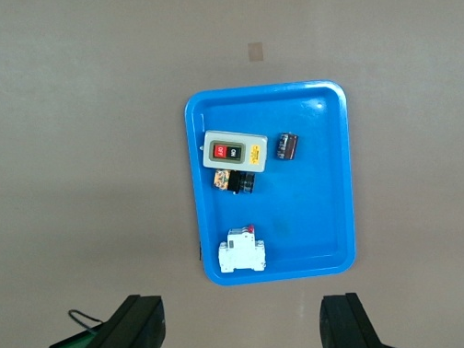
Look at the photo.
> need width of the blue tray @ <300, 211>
About 26.2 centimetres, judging by the image.
